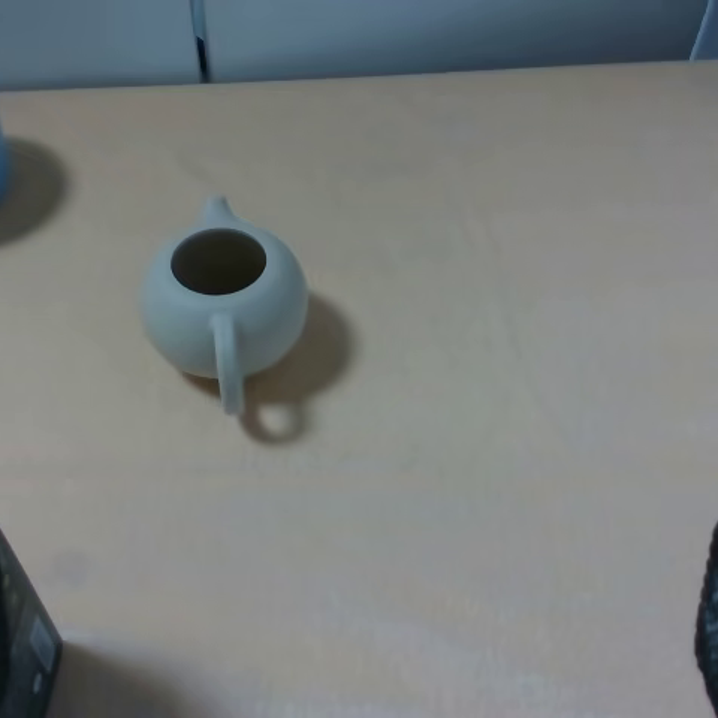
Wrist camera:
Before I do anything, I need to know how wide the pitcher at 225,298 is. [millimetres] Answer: 80 millimetres
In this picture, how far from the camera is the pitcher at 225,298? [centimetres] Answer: 43.6 centimetres
